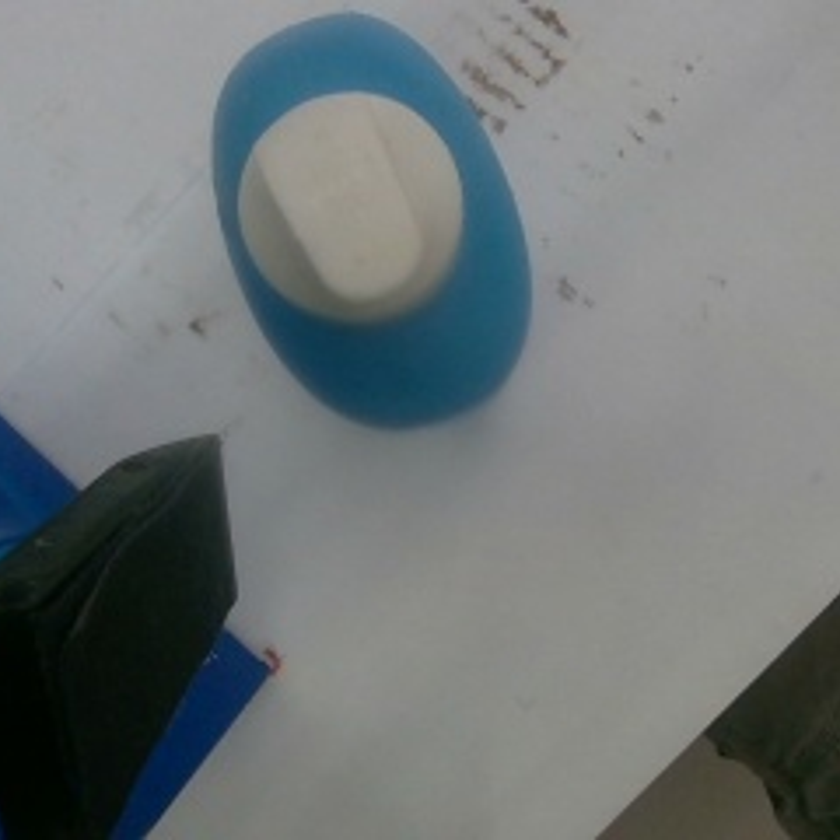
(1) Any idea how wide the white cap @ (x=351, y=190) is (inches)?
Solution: ~1.2 in
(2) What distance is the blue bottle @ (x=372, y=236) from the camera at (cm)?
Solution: ~10.0 cm
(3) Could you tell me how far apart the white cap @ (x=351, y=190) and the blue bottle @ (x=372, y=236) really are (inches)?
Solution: ~0.3 in
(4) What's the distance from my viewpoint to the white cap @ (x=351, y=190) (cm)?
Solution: ~10.0 cm
